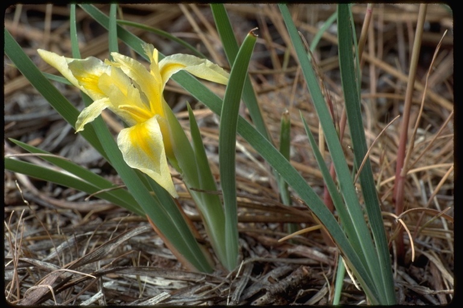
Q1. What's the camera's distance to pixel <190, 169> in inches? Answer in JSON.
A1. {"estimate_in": 14}

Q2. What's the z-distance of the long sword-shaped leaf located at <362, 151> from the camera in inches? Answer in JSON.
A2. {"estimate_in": 13}

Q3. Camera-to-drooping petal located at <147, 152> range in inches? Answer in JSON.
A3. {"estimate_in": 12}

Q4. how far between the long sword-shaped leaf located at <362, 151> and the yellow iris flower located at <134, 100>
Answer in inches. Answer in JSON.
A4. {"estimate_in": 5}

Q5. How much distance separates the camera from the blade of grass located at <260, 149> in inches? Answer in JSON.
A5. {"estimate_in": 13}

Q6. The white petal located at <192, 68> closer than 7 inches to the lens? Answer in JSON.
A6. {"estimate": false}

